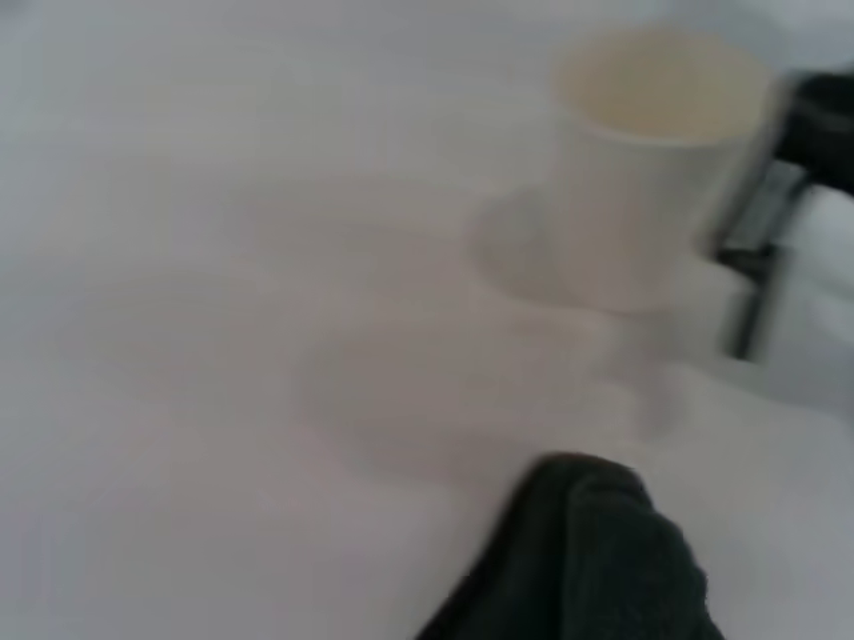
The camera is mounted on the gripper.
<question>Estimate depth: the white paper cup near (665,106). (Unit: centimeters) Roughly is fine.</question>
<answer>about 27 centimeters</answer>
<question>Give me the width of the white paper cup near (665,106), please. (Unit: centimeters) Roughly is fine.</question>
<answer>about 6 centimeters</answer>
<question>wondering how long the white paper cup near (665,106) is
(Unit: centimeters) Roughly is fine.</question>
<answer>about 9 centimeters</answer>
